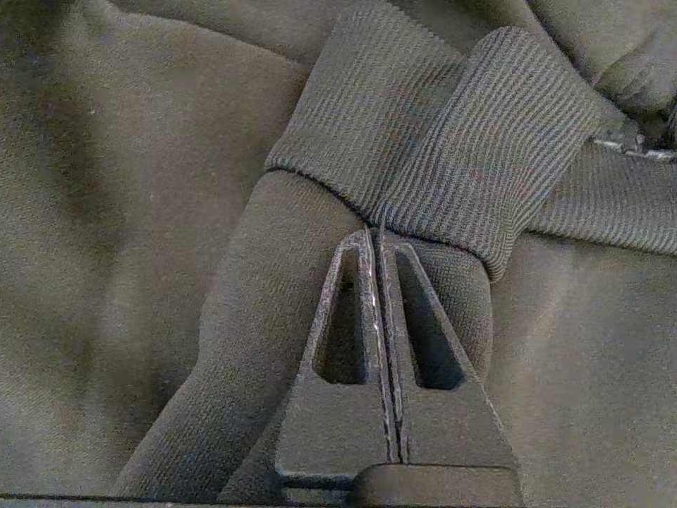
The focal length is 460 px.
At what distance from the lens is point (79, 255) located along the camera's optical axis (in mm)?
130

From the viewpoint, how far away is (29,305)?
0.122 meters

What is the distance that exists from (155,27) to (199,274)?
74 millimetres

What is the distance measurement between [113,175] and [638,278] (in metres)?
0.180

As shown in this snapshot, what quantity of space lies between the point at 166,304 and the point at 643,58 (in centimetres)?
18.6

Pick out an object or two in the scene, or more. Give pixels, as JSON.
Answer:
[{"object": "ribbed cuff", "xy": [444, 142]}]

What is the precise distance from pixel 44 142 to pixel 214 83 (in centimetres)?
5.1

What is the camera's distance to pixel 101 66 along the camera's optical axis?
134 mm

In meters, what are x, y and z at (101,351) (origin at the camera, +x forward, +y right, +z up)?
(0.128, -0.067, -0.028)

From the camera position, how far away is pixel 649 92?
0.174 m

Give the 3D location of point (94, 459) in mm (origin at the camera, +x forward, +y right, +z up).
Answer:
(119, -65, -55)

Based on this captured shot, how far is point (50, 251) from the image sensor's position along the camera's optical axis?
0.126 m

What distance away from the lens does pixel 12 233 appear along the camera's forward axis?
122mm

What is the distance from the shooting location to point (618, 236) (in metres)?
0.158

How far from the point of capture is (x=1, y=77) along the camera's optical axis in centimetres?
12.3
